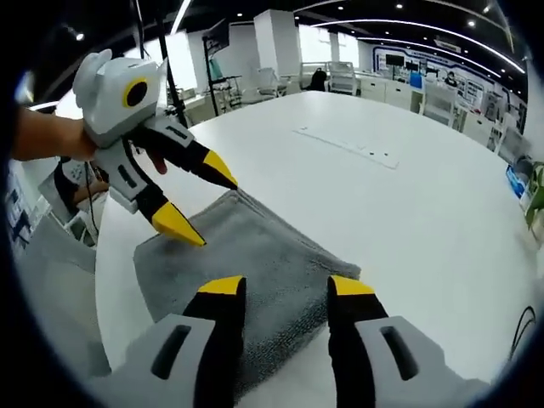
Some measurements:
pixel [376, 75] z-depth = 3903 millimeters
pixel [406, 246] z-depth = 175 millimeters
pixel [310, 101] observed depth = 745 millimeters
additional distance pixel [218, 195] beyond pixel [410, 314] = 171 millimeters
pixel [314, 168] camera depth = 313 millimeters
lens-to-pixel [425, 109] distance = 1511 millimeters
